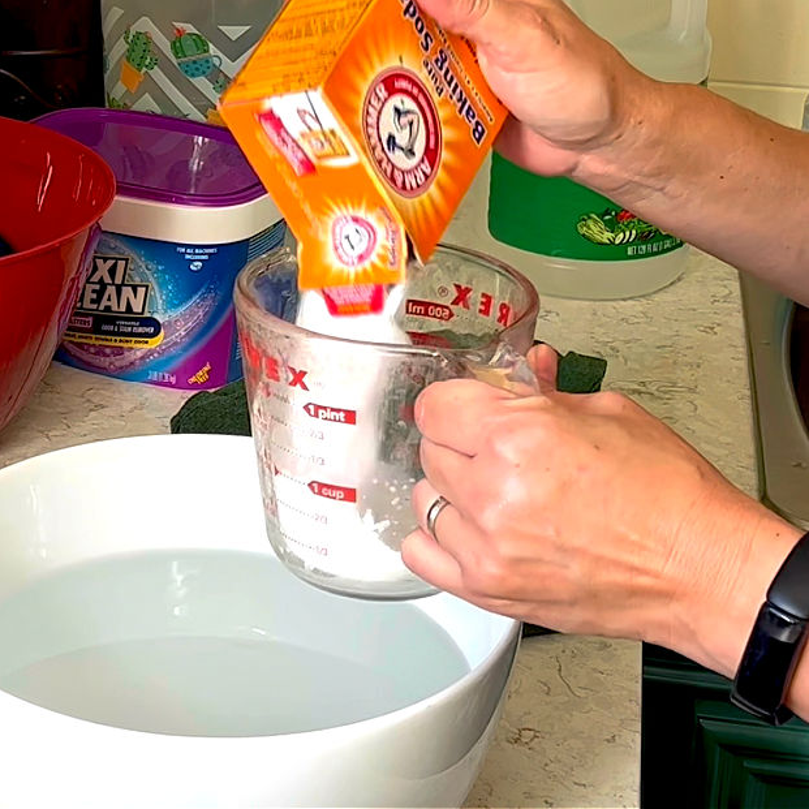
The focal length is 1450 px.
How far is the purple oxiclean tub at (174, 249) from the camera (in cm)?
109.2
